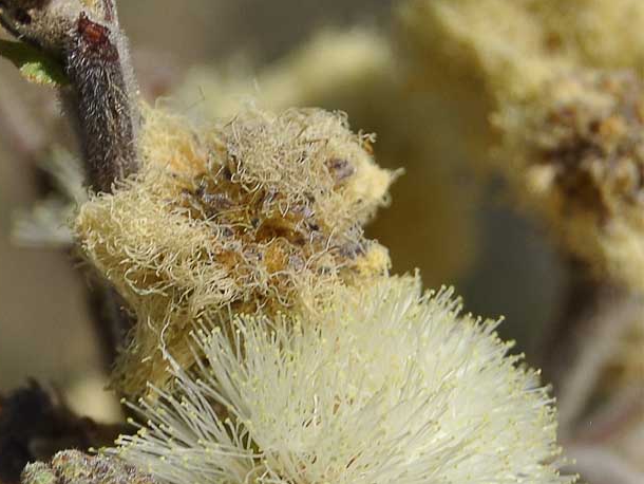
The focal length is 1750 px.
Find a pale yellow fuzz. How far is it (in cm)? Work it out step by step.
Pixel: (231, 224)
Edges: (113, 284), (371, 155)
Size in pixels = √((371 - 113)² + (284 - 155)²) = 288 px
Actual size ≈ 1.2 cm
Distance = focal length × actual size / size in pixels = 1750 × 1.2 / 288 = 7.3 cm
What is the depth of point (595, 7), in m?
0.091
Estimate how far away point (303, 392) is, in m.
0.072
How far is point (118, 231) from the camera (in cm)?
7.2
